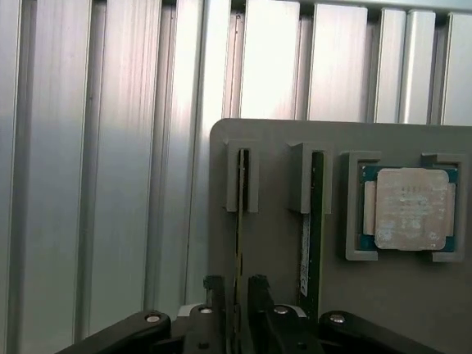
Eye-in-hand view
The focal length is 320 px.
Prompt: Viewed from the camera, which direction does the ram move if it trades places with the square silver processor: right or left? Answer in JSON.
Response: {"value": "right"}

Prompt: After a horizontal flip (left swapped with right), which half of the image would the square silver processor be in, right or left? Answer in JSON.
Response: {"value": "left"}

